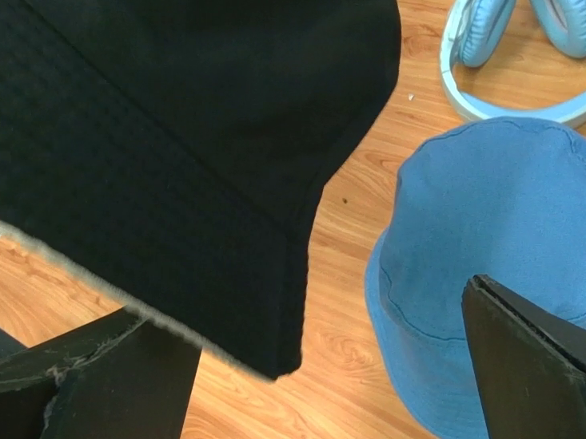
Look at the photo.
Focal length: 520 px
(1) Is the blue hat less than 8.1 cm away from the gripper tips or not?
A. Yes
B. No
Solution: B.
